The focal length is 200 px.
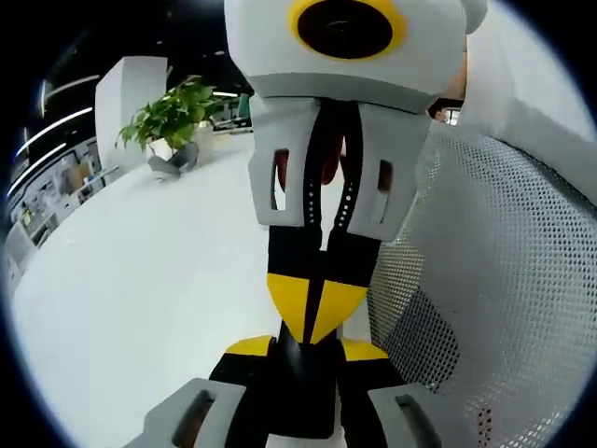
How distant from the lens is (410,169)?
0.074m

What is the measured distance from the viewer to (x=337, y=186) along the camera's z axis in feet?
1.179

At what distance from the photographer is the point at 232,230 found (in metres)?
0.237

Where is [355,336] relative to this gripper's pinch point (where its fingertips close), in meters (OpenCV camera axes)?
(0.037, 0.020, 0.005)

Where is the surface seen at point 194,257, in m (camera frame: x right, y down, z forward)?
(-0.128, 0.019, 0.193)

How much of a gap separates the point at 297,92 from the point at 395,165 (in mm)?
52

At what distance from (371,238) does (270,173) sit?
0.053 m

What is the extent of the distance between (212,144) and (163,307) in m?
0.595

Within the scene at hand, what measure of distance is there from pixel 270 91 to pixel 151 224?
0.310m

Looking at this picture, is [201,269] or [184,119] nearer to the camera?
[201,269]

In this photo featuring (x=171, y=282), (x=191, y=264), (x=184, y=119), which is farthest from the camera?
(x=184, y=119)

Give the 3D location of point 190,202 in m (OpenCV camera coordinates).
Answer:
(-0.215, -0.069, 0.309)

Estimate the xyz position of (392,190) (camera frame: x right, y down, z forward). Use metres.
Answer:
(0.036, -0.021, 0.078)

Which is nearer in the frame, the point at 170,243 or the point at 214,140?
the point at 170,243

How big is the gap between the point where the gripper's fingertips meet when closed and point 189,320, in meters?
0.097

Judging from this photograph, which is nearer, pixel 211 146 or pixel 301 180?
pixel 301 180

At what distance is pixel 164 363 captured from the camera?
0.317ft

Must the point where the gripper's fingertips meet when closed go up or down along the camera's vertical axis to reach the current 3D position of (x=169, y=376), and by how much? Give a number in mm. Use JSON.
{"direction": "down", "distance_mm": 48}

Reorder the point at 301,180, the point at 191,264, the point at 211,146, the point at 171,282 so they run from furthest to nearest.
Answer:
the point at 211,146 > the point at 191,264 > the point at 171,282 > the point at 301,180

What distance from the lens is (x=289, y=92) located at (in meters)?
0.065

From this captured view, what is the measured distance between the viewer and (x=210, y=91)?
1.499ft

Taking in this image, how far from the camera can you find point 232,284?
0.167 metres

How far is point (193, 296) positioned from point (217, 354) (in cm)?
6.3

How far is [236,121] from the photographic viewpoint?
1.388 meters

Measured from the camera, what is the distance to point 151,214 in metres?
0.279

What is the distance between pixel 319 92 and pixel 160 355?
19.4 cm

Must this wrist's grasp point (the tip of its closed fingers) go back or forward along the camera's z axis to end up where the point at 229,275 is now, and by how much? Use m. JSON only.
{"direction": "forward", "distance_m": 0.051}
